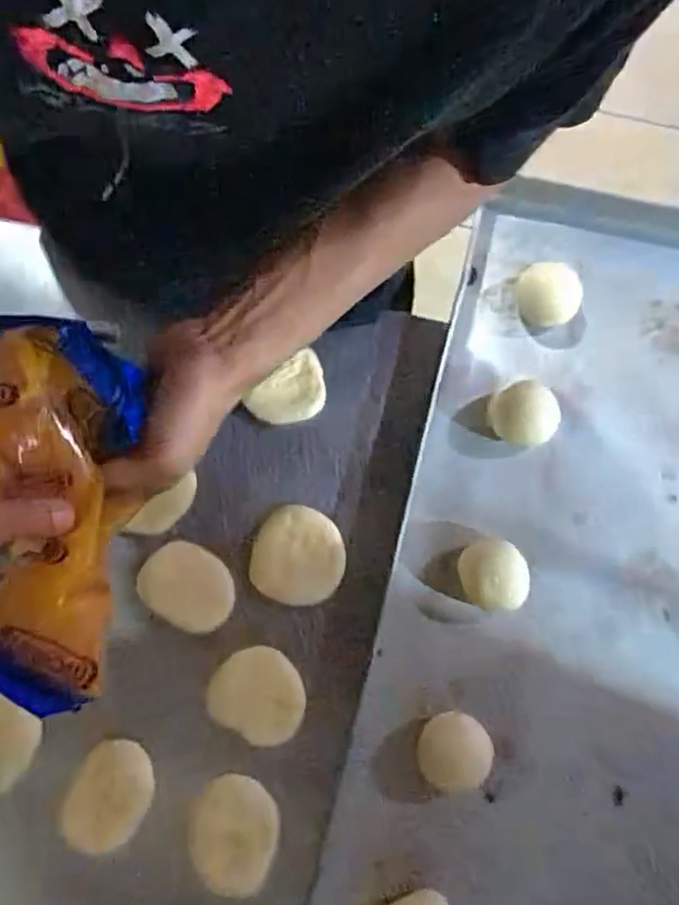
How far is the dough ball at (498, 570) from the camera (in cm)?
51.7
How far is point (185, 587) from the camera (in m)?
0.511
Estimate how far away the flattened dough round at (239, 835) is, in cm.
47.9
